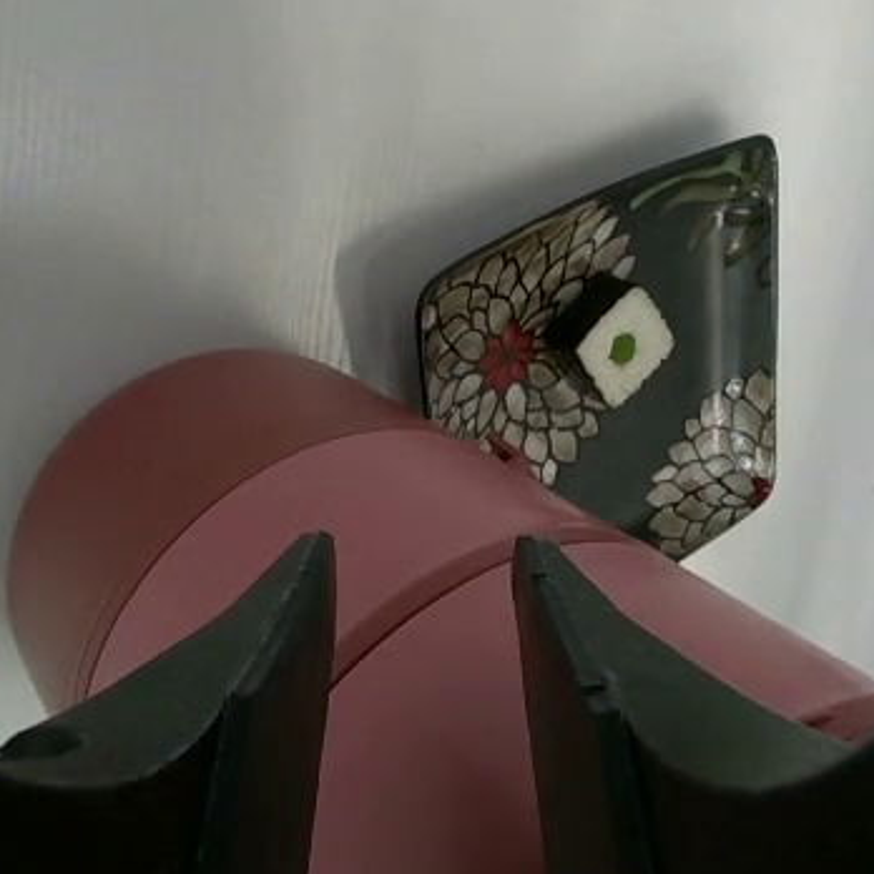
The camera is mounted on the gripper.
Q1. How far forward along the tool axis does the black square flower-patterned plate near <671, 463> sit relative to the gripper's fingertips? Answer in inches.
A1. About 8.3 inches along the axis.

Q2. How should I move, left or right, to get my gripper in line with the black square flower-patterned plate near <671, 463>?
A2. Confirmed: right.

